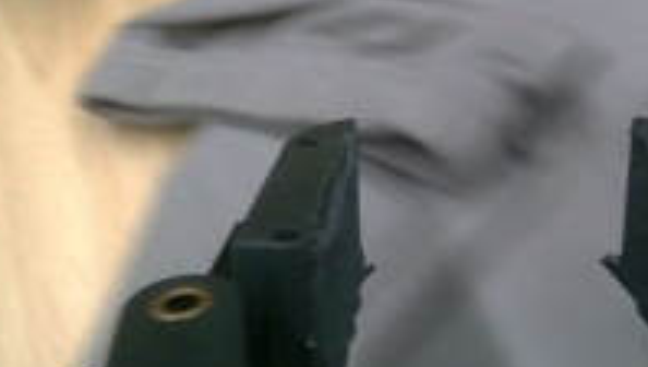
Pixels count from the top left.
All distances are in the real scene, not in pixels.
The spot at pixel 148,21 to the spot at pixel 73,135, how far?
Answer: 37 mm
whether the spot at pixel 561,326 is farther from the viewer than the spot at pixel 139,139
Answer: no
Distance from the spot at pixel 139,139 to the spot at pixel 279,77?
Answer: 40 mm
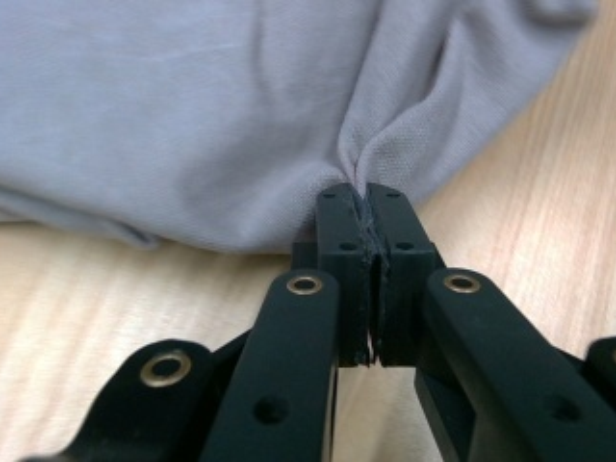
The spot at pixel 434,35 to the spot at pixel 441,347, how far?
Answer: 97 mm
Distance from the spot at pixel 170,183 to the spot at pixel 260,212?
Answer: 23 mm
